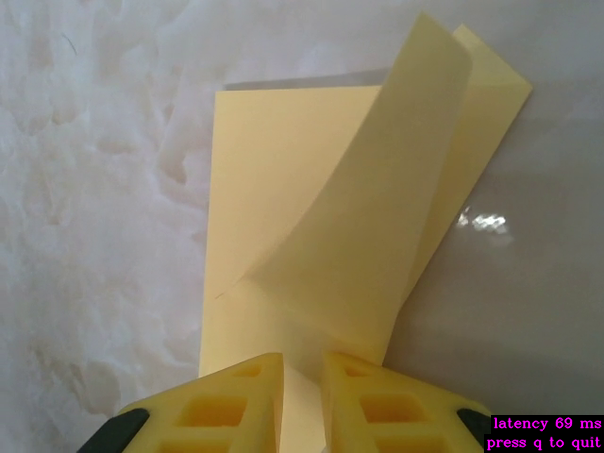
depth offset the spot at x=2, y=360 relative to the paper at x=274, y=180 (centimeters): 12
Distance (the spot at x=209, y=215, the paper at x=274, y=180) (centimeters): 3
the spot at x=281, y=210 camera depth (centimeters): 9
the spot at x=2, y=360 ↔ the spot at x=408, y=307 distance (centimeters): 25
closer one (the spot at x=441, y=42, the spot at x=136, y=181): spot at x=441, y=42
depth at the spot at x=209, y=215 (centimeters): 11
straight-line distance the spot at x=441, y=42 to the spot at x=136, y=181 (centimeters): 10
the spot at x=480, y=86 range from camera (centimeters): 7
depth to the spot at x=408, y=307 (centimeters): 8
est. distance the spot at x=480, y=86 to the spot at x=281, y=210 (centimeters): 5
